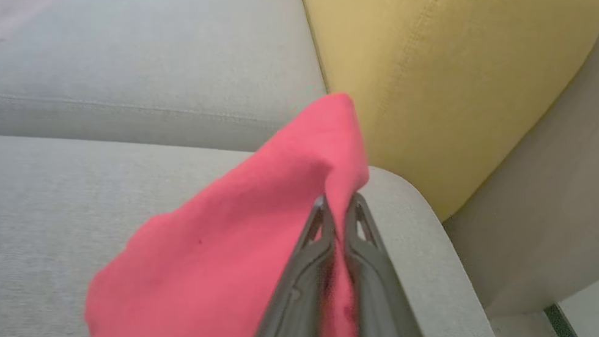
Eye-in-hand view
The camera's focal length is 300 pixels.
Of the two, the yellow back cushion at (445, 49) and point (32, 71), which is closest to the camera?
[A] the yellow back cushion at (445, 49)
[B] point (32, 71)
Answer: A
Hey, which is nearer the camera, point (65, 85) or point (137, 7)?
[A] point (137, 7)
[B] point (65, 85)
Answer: B
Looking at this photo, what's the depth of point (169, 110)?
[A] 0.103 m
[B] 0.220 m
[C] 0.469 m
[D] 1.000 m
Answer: C
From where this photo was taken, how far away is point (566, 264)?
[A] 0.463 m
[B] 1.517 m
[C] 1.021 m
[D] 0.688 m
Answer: A
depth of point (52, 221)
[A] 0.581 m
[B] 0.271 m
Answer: B
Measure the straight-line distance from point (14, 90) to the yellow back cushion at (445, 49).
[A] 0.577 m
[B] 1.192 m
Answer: A
